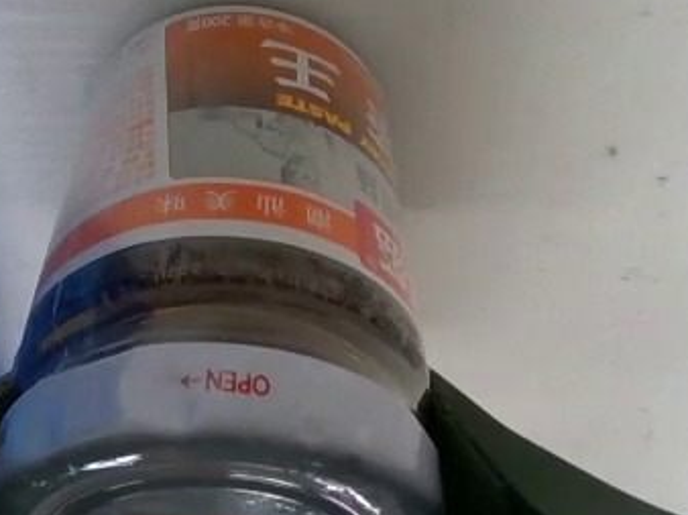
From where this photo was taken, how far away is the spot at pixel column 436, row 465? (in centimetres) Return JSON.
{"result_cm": 10.4}
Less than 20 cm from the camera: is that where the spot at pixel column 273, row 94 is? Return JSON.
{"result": true}
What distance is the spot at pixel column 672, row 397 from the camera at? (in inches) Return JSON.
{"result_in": 10.1}
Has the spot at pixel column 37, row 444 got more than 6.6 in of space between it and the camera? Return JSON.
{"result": false}
